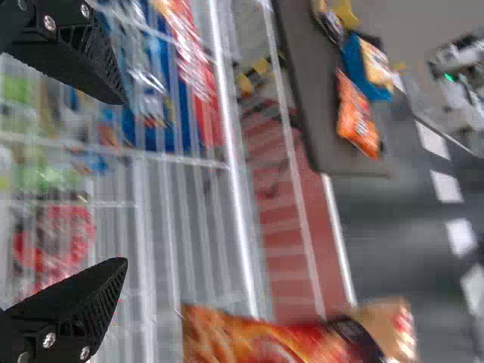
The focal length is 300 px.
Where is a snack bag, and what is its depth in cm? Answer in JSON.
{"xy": [357, 128], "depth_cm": 106.3}
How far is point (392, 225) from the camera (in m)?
3.251
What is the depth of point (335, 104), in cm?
110.9
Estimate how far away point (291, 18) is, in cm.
107.5
